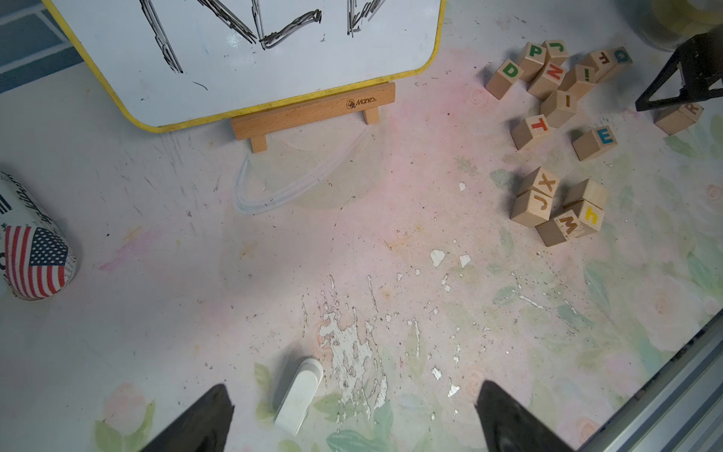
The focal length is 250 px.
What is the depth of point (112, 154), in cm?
31.3
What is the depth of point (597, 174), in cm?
35.7
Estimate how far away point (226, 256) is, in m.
0.296
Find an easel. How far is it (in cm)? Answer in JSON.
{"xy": [252, 126], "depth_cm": 27.7}
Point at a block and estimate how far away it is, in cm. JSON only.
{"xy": [598, 140], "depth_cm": 33.4}
